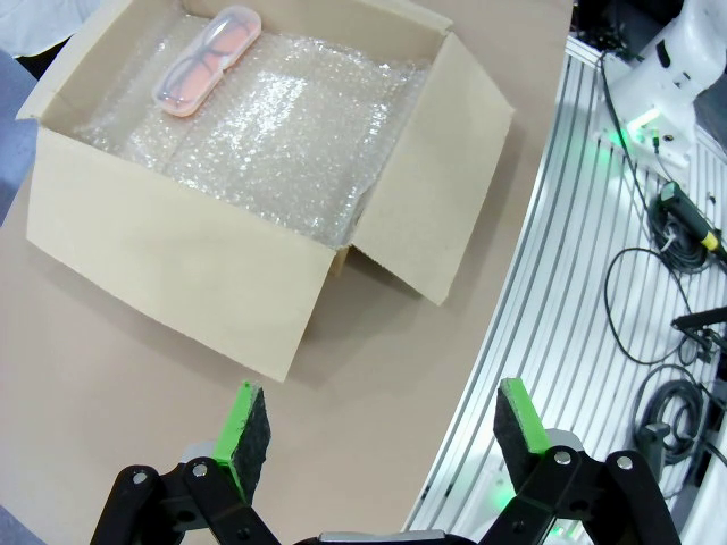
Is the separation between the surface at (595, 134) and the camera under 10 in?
No

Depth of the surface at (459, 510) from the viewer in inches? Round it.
20 in

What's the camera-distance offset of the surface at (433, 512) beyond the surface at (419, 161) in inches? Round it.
7 in

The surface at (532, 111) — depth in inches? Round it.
18 in

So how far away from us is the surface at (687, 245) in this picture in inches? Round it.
24 in

